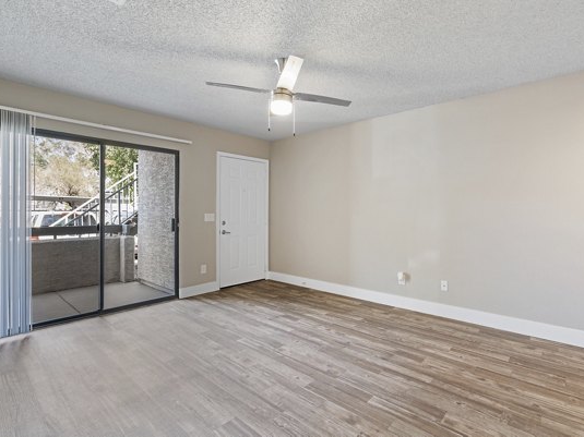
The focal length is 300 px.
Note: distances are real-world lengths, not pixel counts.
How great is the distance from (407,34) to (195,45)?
1678mm

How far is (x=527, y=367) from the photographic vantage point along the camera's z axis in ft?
7.83

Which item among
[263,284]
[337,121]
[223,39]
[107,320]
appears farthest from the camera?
[263,284]

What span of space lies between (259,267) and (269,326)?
231 centimetres

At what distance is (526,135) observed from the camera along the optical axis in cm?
303

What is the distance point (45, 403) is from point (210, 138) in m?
3.77

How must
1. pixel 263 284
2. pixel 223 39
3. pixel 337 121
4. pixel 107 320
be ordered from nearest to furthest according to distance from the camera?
pixel 223 39
pixel 107 320
pixel 337 121
pixel 263 284

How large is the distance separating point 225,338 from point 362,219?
99.3 inches

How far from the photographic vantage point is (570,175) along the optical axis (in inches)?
110

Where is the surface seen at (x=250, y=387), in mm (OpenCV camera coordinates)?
(-302, 1252, 2205)

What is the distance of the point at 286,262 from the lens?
546cm

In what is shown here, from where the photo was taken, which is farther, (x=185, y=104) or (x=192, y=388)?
(x=185, y=104)

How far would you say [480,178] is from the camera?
3337 mm

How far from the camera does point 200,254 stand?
474 centimetres

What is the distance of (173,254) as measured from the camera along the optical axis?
460cm

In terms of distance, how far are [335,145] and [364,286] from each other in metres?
2.24

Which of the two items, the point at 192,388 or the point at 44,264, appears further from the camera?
the point at 44,264

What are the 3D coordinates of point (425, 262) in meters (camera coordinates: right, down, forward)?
(1.74, 0.57, 3.77)

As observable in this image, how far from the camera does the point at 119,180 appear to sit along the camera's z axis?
460 centimetres

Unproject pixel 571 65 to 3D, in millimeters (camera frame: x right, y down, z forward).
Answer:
(2582, -1411, 2616)

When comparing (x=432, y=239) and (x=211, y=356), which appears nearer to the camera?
(x=211, y=356)

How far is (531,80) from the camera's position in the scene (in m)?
2.92

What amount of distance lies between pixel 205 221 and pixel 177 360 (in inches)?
98.6
